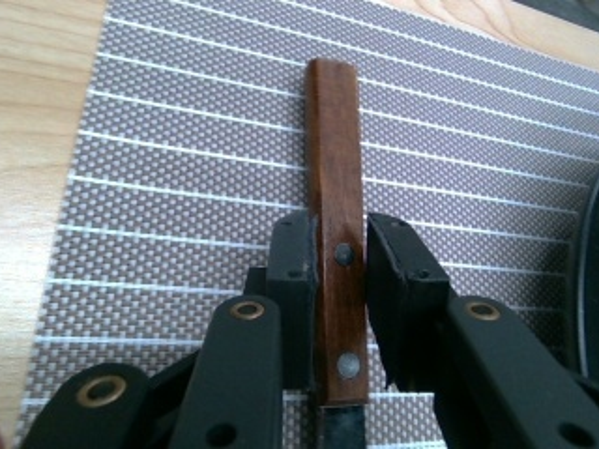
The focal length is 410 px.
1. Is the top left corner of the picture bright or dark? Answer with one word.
Bright
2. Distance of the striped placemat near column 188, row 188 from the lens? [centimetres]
11.1
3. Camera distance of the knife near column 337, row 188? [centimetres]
10.2
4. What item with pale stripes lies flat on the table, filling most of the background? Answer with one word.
Placemat
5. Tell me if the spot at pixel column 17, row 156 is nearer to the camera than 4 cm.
no
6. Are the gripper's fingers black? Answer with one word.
Yes
